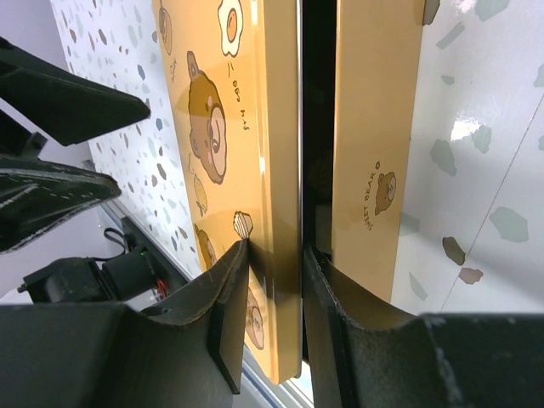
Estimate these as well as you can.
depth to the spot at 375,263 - 16.1 centimeters
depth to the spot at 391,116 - 13.2 centimeters
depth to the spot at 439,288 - 16.0 centimeters
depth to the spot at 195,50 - 13.8 centimeters
